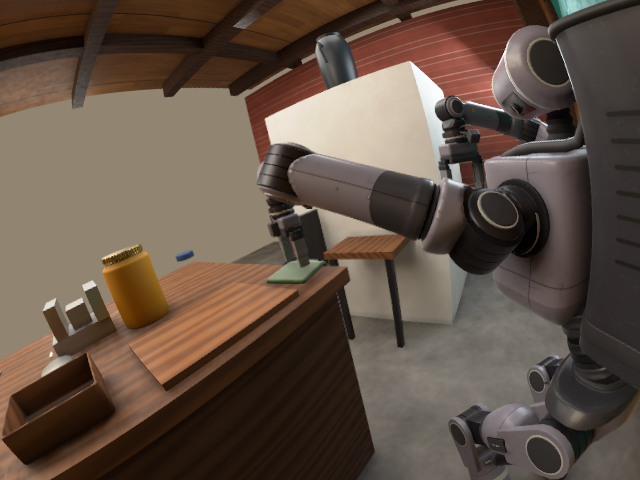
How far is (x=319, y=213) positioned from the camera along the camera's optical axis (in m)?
1.917

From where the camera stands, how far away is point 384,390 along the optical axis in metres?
1.233

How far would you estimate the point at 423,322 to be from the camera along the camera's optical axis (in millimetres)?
1711

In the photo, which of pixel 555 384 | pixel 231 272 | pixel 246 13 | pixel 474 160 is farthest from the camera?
pixel 246 13

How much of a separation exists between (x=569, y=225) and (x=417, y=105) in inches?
50.11

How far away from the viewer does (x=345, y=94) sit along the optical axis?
1.491 metres

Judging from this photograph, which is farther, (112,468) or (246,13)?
(246,13)

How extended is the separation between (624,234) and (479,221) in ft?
0.611

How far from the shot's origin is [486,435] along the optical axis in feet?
1.363

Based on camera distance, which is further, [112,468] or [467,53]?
[467,53]

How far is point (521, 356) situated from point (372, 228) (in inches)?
47.21

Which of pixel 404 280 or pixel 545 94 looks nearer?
pixel 545 94

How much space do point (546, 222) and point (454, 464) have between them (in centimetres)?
101.4

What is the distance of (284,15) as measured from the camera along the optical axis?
1.864 metres

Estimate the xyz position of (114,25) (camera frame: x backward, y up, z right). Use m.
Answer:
(-1.121, 1.553, -1.488)

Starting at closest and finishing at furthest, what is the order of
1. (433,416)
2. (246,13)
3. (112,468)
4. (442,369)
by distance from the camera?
1. (112,468)
2. (433,416)
3. (442,369)
4. (246,13)

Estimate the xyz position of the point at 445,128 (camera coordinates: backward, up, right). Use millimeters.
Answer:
(-575, 270, 304)

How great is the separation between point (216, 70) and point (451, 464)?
3.851 m

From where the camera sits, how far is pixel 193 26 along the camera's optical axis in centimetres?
160.8

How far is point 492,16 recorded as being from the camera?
153.5 centimetres

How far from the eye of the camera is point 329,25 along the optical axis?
2154mm

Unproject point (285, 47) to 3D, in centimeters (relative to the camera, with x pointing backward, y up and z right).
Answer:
(-251.7, 216.3, -38.8)

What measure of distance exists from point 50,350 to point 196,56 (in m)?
2.551
